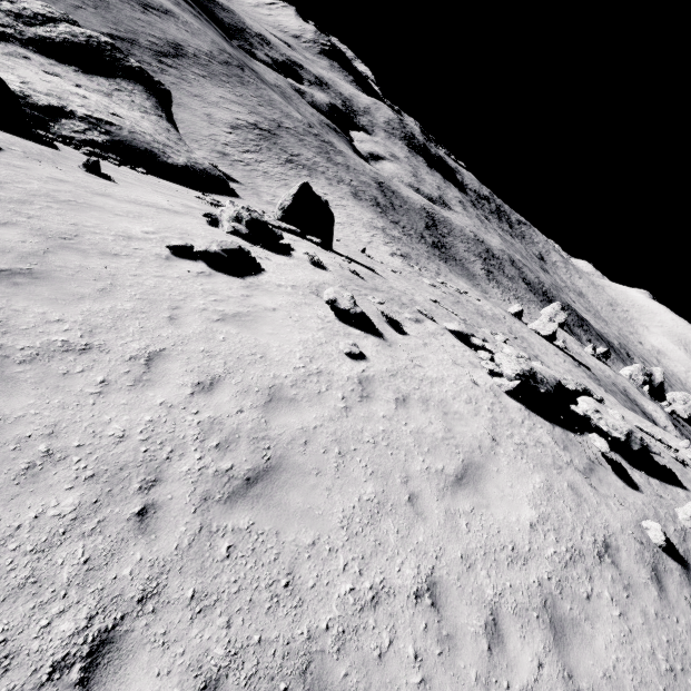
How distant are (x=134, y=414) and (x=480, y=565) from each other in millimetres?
6065

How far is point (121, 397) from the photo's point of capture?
18.1 feet

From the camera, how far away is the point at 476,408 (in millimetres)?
9030

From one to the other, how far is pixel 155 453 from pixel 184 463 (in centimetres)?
42

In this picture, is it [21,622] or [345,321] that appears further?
[345,321]

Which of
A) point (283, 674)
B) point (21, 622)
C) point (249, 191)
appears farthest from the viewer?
point (249, 191)

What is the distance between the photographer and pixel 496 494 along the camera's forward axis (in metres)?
7.20

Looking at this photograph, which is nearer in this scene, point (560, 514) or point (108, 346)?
point (108, 346)

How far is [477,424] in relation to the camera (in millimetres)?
8603

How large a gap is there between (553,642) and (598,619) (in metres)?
1.14

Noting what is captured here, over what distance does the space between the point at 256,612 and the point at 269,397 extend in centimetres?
327

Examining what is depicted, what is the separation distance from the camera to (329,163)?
65748 millimetres

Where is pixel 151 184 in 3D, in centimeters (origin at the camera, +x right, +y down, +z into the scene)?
(-890, -744, 1622)

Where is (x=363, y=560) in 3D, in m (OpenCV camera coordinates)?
(0.26, 3.11, 5.21)

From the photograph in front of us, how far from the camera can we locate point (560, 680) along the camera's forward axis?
5.18m

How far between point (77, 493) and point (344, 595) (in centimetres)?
360

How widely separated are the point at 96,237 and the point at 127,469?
6.57m

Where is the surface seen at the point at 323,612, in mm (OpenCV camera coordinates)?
(-278, 3341, 4505)

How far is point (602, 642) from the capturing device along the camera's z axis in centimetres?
577

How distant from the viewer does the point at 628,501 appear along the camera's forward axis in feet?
27.8

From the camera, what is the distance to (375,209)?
6110 cm

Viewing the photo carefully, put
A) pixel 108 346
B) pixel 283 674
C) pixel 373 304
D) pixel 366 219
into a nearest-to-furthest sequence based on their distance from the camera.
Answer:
pixel 283 674 < pixel 108 346 < pixel 373 304 < pixel 366 219

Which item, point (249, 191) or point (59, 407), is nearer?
point (59, 407)
